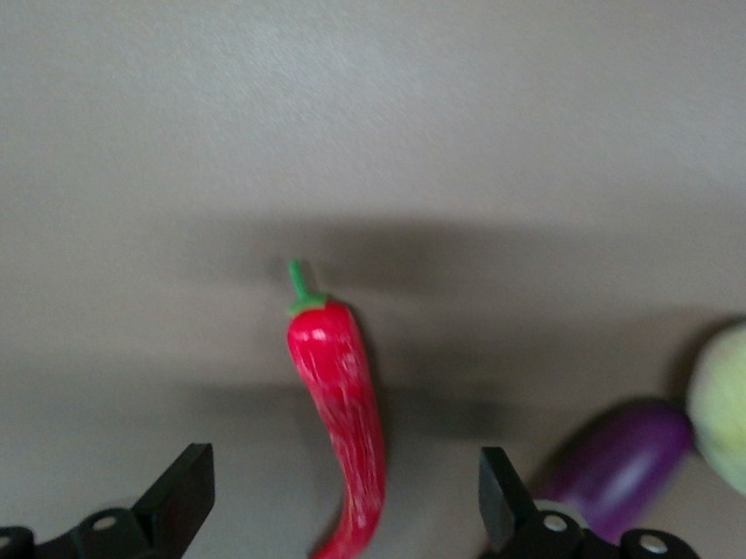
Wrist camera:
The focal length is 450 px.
Q1. Is the red chili pepper @ (340,407) within a radius of 0.6 inches around the gripper fingertips? Answer yes or no.
A1. no

